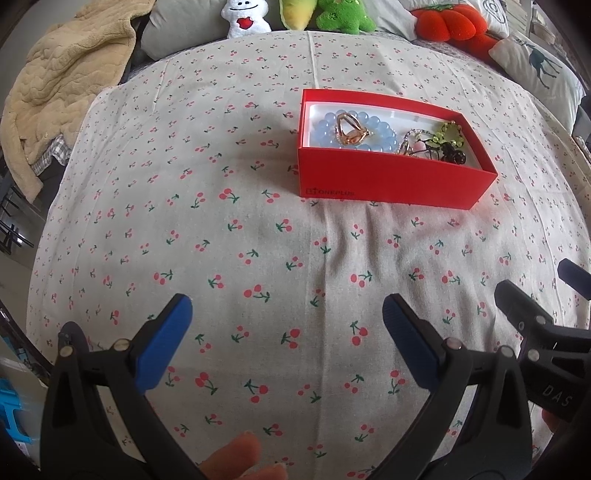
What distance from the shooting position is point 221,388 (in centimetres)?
12.0

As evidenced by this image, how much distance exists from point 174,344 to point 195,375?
0.076 meters

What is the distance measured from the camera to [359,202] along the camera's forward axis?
185 mm

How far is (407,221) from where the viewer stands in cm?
17.2

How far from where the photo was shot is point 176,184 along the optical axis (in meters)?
0.206

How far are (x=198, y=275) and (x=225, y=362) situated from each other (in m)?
0.068

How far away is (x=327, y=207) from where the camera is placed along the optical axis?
0.183 meters

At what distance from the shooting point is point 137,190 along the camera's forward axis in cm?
21.2

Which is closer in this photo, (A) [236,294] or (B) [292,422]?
(B) [292,422]

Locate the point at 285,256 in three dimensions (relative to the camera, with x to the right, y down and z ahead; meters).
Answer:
(0.000, 0.017, 0.163)

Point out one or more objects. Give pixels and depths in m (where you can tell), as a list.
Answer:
- gold ring [349, 129]
- red box [391, 181]: 0.160 m

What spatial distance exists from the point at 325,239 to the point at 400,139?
113 millimetres

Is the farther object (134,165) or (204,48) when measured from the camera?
(204,48)

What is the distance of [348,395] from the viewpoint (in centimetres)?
11.1

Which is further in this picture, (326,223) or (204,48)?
(204,48)

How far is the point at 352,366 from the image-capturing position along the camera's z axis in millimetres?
122

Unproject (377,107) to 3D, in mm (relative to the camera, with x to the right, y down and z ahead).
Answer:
(91, -123, 186)

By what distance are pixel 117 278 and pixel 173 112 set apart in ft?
0.840
